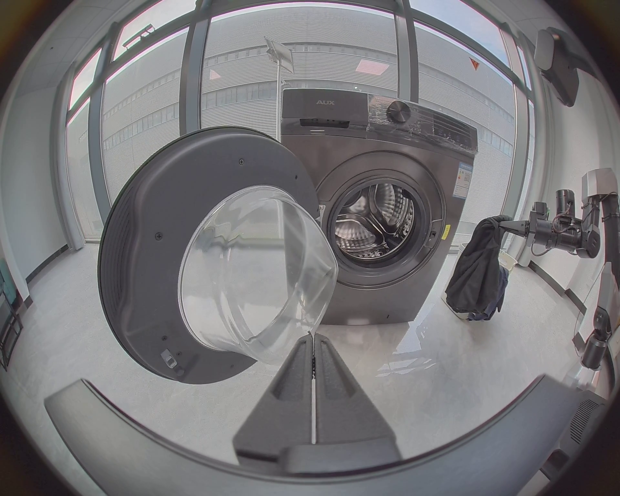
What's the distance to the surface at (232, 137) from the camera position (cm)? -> 16.5 centimetres
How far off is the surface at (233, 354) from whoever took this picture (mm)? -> 256 millimetres
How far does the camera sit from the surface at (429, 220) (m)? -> 0.462 metres
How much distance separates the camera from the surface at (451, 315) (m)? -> 0.709 metres
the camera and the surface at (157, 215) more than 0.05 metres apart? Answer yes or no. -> yes
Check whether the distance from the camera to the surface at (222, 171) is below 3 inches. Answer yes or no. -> no
